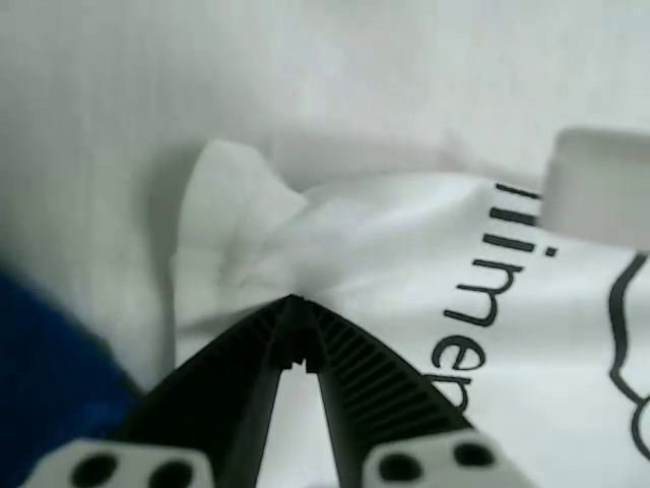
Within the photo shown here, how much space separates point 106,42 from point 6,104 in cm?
3.0

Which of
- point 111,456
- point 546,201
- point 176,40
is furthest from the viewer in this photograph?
point 546,201

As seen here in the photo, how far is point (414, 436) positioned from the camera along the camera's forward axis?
0.08 m

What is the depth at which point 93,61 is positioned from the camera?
11.6cm

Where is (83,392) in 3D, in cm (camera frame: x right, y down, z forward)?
(-6.4, 3.9, 12.2)

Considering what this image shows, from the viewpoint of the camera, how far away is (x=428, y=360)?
15.3 cm

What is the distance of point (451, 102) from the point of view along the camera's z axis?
0.436 ft

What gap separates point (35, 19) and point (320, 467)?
5.88 inches

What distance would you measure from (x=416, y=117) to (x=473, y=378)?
0.09 m

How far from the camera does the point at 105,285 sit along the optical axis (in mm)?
131

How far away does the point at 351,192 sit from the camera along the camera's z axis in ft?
0.43

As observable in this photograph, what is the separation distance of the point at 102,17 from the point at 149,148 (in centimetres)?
3.3

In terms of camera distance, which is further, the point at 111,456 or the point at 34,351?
the point at 34,351

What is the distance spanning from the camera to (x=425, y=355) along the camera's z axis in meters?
0.15

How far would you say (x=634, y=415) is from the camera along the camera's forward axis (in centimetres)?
16.4

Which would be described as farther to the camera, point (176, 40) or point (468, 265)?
point (468, 265)

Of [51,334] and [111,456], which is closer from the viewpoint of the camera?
[111,456]

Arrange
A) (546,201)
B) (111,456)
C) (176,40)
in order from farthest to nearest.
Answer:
1. (546,201)
2. (176,40)
3. (111,456)

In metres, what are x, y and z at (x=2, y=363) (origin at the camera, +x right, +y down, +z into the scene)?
(-0.083, 0.030, 0.118)

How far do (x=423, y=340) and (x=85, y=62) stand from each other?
0.411 ft

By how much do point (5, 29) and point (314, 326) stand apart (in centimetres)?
10.6

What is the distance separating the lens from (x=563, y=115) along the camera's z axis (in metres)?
0.14

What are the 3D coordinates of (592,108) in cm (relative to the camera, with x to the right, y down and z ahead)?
(8.1, -4.1, 13.9)
